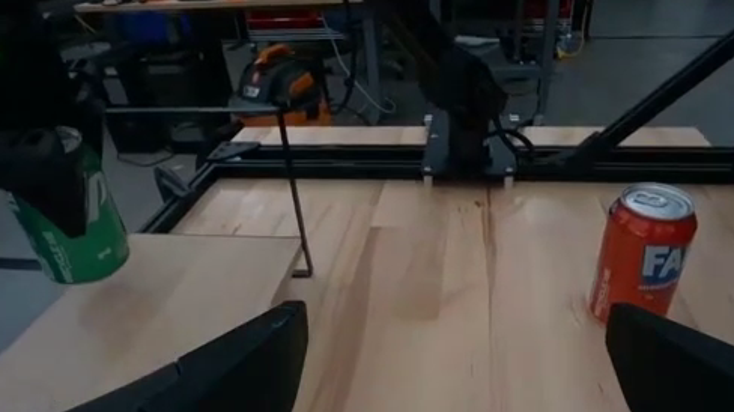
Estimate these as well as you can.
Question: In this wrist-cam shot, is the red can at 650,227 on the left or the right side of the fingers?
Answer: right

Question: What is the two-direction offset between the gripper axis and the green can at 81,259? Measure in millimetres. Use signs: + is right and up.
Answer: [-277, -87]

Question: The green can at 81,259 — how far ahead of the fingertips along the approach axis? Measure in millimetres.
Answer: 256

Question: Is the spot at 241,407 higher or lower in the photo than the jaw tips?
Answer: lower

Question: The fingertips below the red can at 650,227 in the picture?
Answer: yes

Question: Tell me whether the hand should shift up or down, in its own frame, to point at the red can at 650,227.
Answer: down

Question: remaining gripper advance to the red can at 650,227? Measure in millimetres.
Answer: 250

